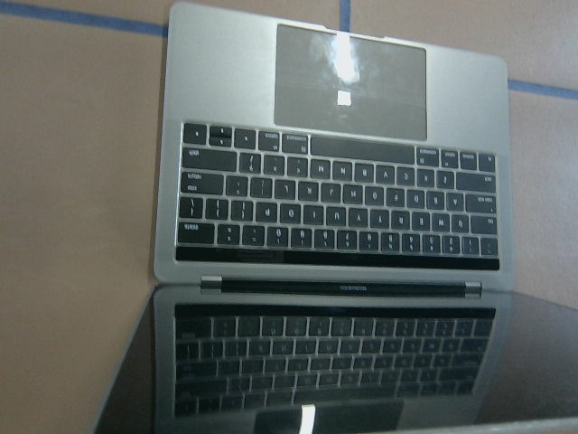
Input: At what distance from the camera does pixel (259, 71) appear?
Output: 0.337 meters.
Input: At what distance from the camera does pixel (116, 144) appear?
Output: 0.313 meters.
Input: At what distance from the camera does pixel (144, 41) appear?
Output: 0.326 meters.
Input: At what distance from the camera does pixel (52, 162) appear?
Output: 0.302 meters.
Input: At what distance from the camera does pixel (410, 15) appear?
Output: 0.385 meters.
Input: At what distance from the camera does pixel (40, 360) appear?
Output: 0.287 meters.
